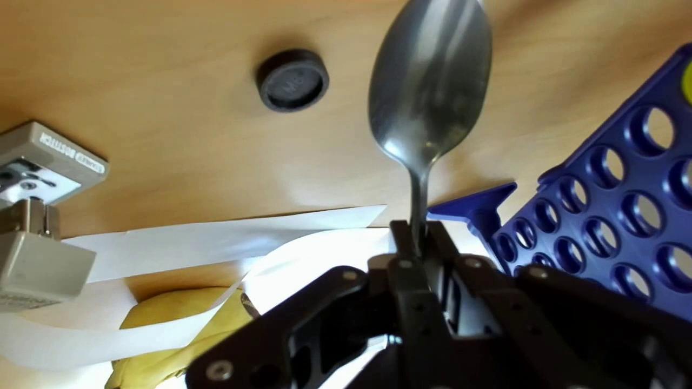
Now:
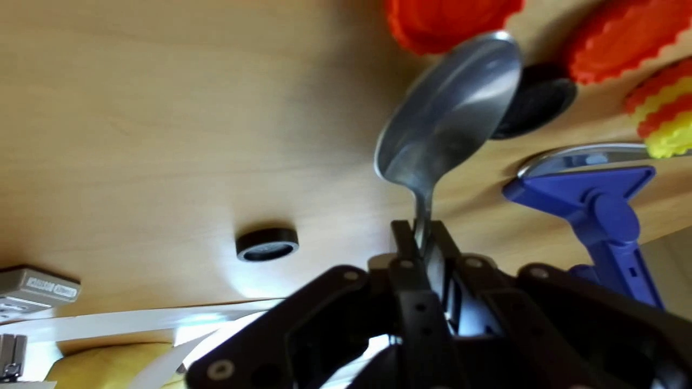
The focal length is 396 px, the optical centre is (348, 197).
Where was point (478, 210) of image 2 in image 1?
[541, 17]
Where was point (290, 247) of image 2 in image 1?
[319, 84]
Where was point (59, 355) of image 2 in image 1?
[133, 301]
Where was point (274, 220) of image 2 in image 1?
[293, 37]
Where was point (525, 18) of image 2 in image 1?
out of view
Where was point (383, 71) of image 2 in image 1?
out of view
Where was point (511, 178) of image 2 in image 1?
out of view
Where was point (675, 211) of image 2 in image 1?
out of view
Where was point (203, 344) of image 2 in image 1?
[267, 275]
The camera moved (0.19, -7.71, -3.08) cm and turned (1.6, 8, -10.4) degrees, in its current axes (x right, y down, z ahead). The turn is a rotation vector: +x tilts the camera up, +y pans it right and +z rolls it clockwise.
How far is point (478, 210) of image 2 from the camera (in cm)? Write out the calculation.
Match in image 1: (541, 17)
Lens distortion: small
Without the rotation = (541, 17) rotated by (-1.6, -8, 10.4) degrees = (501, 71)
Parallax in y = 71 - 210 = -139 px
Pixels from centre = 71 - 197 = -126 px
Depth = (focal length * move down - pixels from centre * move ahead) / parallax = (396 * (-7.71) - (-126) * (-3.08)) / (-139) = (-3053.16 - 388.08) / (-139) = -3441.24 / (-139) = 24.8 cm
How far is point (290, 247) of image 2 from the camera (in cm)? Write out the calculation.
Match in image 1: (319, 84)
Lens distortion: small
Without the rotation = (319, 84) rotated by (-1.6, -8, 10.4) degrees = (284, 86)
Parallax in y = 86 - 247 = -161 px
Pixels from centre = 86 - 197 = -111 px
Depth = (focal length * move down - pixels from centre * move ahead) / parallax = (396 * (-7.71) - (-111) * (-3.08)) / (-161) = (-3053.16 - 341.88) / (-161) = -3395.04 / (-161) = 21.1 cm
